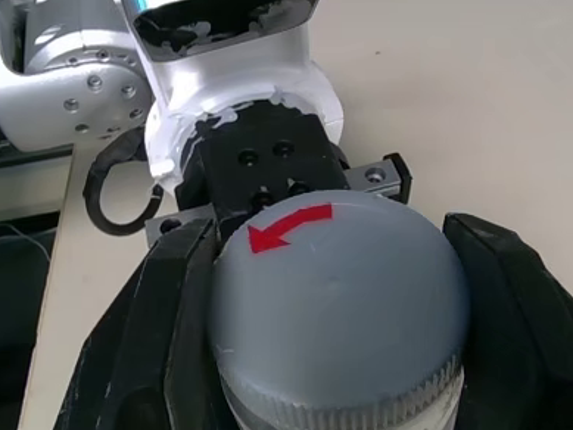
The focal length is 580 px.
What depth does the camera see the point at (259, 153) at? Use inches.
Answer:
The point at (259, 153) sits about 6 inches away.
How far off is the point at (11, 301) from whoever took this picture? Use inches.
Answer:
About 40 inches from the camera.
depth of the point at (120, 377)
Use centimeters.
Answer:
8 centimeters from the camera.
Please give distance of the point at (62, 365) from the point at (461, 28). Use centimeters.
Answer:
Looks like 39 centimeters.
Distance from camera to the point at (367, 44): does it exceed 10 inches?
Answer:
Yes.
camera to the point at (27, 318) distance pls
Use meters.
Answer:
Somewhere near 0.98 meters.
